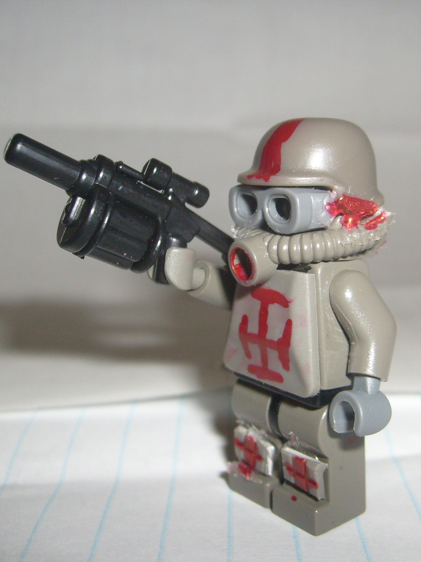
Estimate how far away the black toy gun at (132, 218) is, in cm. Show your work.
Edge pixels: (9, 163), (227, 234)
Physical span ≈ 2.5 cm
Span in pixels = √((227 − 9)² + (234 − 163)²) = 229 px
Focal length ≈ 780 px
Distance from the camera = focal length × physical span ÷ span in pixels = 780 × 2.5 ÷ 229 = 8.5 cm
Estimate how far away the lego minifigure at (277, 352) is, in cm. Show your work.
Edge pixels: (304, 119), (314, 536)
Physical span ≈ 4.6 cm
Span in pixels = √((314 − 304)² + (536 − 119)²) = 417 px
Distance from the camera = focal length × physical span ÷ span in pixels = 780 × 4.6 ÷ 417 = 8.6 cm
